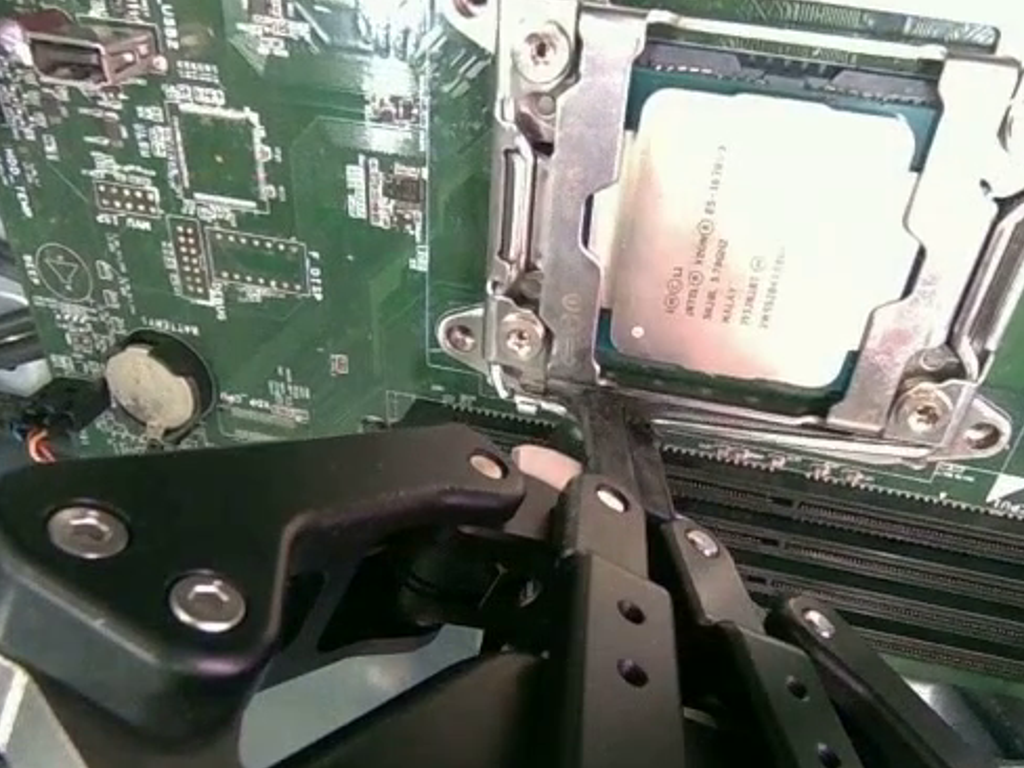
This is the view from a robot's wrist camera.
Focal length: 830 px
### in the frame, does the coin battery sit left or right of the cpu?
left

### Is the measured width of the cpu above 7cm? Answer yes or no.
No.

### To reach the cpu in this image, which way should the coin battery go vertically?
up

